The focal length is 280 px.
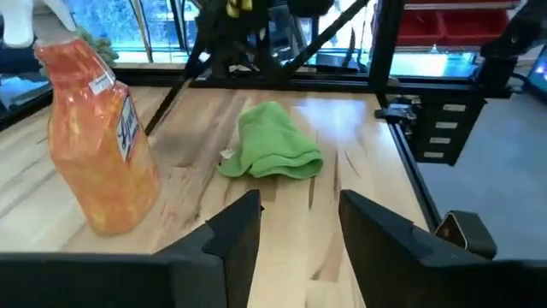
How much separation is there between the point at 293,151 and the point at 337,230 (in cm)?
12.7

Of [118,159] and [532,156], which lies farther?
[532,156]

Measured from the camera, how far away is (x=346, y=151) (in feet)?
1.560

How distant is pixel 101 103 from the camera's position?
10.92 inches

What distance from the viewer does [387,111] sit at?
56.2 centimetres

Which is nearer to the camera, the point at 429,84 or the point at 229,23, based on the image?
the point at 229,23

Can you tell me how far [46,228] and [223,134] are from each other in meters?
0.290

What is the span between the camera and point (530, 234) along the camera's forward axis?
1279mm

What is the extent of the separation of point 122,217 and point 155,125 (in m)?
0.267

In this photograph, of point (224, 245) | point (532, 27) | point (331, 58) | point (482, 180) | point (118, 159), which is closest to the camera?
point (224, 245)

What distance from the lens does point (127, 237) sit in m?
0.327

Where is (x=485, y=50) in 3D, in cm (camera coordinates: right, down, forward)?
(44.3, -22.5, 58.1)

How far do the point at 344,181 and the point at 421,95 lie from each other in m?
0.361

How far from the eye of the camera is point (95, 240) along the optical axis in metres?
0.323

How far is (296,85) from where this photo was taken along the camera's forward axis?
678 millimetres

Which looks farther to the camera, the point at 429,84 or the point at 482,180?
the point at 482,180

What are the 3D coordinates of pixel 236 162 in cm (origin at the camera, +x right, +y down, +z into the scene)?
(-6.0, 0.8, 41.5)

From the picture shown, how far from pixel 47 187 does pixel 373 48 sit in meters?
0.642

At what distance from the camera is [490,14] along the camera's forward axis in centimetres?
267.8

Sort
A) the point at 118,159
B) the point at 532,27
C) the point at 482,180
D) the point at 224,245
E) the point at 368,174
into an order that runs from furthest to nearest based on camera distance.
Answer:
1. the point at 482,180
2. the point at 532,27
3. the point at 368,174
4. the point at 118,159
5. the point at 224,245

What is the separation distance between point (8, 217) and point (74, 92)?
222mm

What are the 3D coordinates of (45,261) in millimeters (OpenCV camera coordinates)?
(-31, 14, 37)

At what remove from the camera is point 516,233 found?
4.213ft
